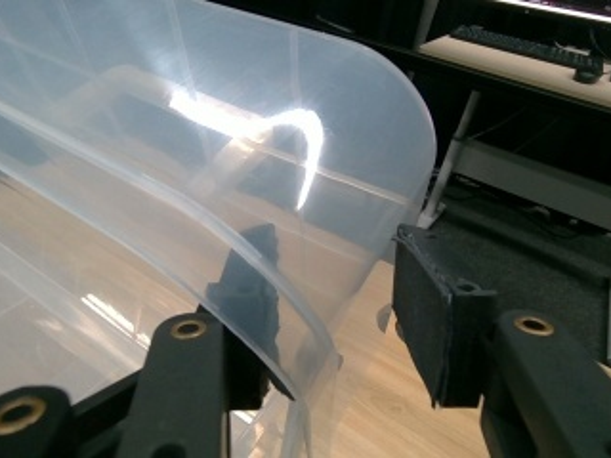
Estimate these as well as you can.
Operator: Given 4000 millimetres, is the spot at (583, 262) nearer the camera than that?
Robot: yes
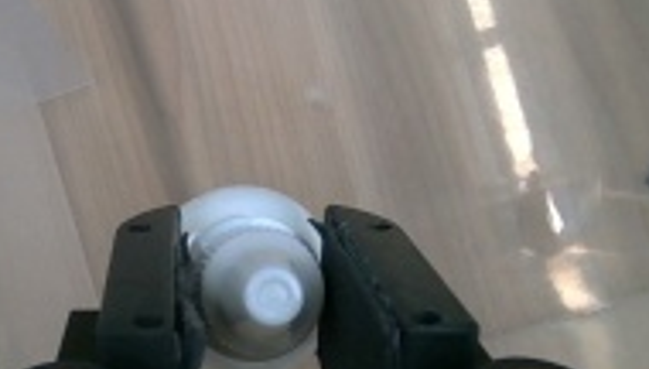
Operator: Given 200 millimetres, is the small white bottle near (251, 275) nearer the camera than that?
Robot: yes
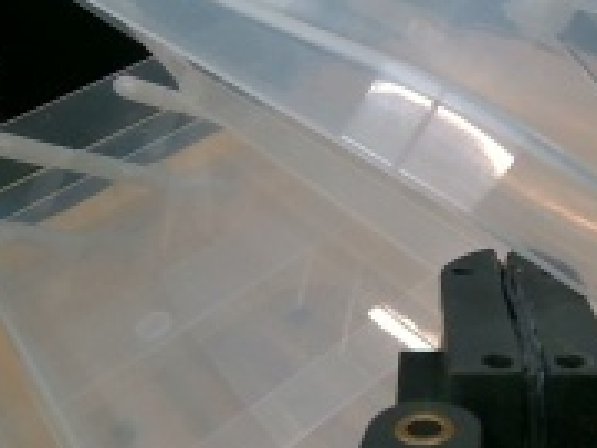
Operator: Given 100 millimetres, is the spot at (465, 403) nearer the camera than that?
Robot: yes
